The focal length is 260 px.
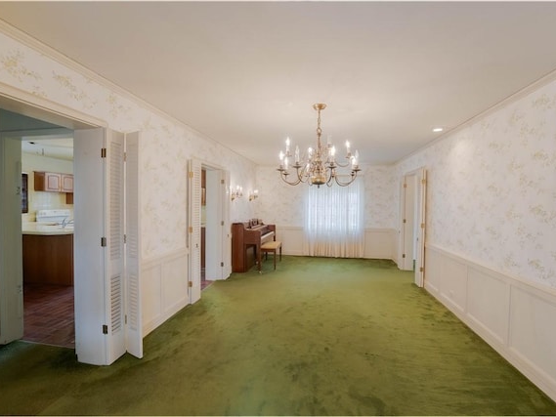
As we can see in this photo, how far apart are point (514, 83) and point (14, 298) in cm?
513

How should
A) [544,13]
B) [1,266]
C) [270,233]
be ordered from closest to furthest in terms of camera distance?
[544,13]
[1,266]
[270,233]

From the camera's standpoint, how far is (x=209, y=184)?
488cm

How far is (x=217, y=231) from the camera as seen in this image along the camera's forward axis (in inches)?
195

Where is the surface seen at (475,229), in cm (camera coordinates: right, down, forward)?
(231, 24, 303)

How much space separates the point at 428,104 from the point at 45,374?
14.0 ft

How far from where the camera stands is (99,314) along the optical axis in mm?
2359

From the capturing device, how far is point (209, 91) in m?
2.49

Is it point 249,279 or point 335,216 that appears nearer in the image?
point 249,279

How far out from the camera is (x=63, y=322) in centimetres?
317

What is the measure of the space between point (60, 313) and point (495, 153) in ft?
17.7

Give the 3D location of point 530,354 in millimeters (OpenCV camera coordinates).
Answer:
(2100, 1211, 2143)

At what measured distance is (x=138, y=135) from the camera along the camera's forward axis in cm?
243

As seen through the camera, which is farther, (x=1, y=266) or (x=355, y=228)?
(x=355, y=228)

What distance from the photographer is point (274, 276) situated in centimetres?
513

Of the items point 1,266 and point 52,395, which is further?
point 1,266

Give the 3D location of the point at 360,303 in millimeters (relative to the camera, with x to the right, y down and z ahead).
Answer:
(1189, 1366, 3785)

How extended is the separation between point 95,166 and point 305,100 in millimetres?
2005

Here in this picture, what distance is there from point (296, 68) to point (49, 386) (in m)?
3.09

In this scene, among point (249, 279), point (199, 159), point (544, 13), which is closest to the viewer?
point (544, 13)

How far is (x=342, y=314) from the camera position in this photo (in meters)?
3.38

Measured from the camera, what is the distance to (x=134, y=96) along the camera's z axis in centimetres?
266

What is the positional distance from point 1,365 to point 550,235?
4628mm
